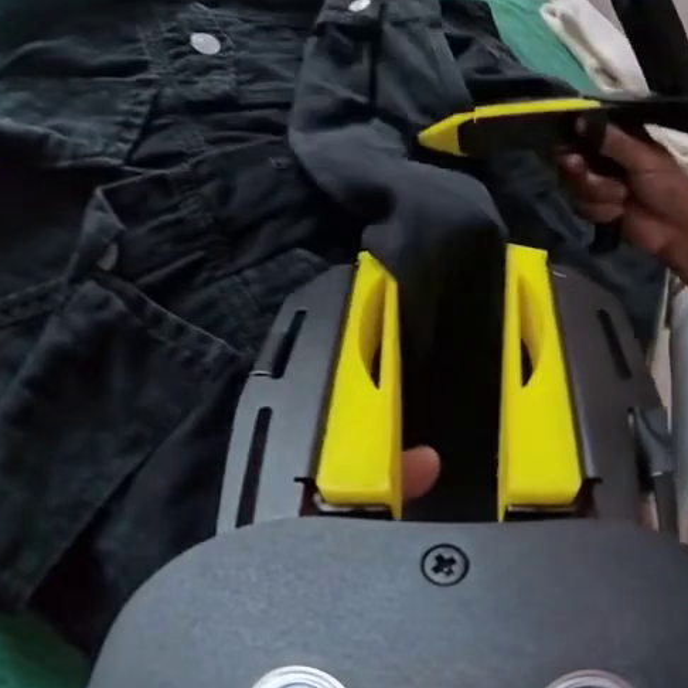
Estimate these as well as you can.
What's the as-the-crow-flies distance from point (241,13) to point (256,408), in cm? A rough figure will do. Just the number. Answer: 32
What's the as-the-crow-flies distance from point (160,239) to point (135,288), in cm? A rough figure will do. Just the number. Answer: 3
What's the as-the-crow-flies distance from point (139,96) to point (367,465), in cm? A rough figure will do. Just the number. Answer: 24
At what distance from the camera does point (241,13) appear, in cm? A rough figure will do. Just the number. Answer: 24
is point (367,465) behind point (135,288) depth-wise
Write 1 for yes and 0 for no. Answer: 0
Of the two, point (139,96) and point (256,408), which one is farther back? Answer: point (139,96)
